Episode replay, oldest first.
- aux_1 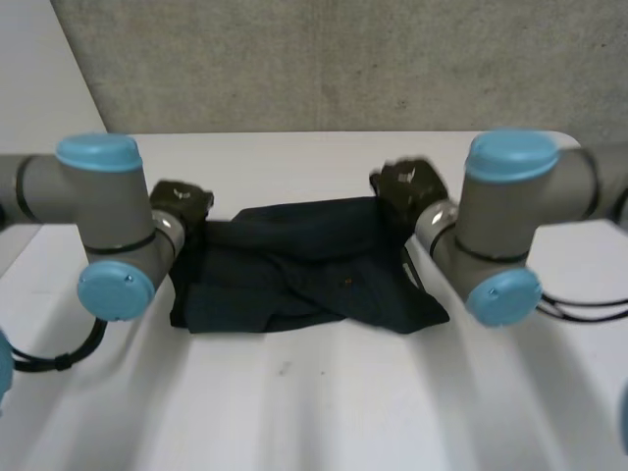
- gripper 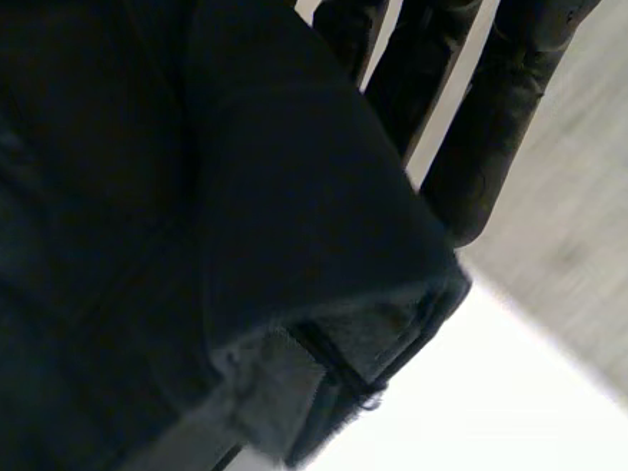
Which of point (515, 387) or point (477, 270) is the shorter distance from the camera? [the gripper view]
Point (515, 387)
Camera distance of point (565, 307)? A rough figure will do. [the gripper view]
0.54 m
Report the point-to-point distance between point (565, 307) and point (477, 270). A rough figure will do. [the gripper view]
0.09 m
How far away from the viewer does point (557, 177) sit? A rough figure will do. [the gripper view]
0.53 m
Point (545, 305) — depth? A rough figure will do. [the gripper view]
0.55 m
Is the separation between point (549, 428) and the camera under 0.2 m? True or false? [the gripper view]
False
